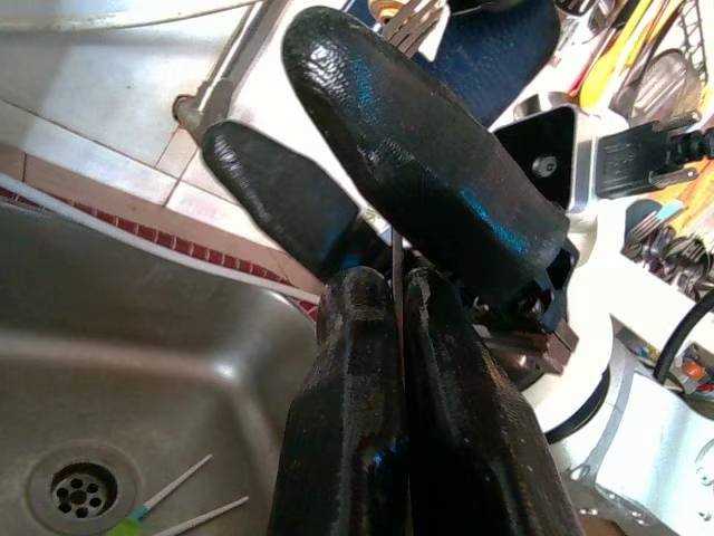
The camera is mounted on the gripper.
<question>From where this photo was taken, how far away is the spot at pixel 330,319? I need it in mm. Roughly is fine.</question>
<answer>82</answer>
<question>what's the real distance the spot at pixel 244,109 to the spot at pixel 89,453
I need it in mm. Roughly is fine.</question>
<answer>366</answer>
<question>Can you tell how far the spot at pixel 244,109 is from the camera? I need it in mm. Roughly is fine.</question>
<answer>480</answer>
<question>How far is the spot at pixel 209,367 located from the spot at pixel 579,486? I need it in mm. Roughly is fine.</question>
<answer>457</answer>
<question>The spot at pixel 89,453 — depth? I need it in mm. Roughly is fine.</question>
<answer>396</answer>
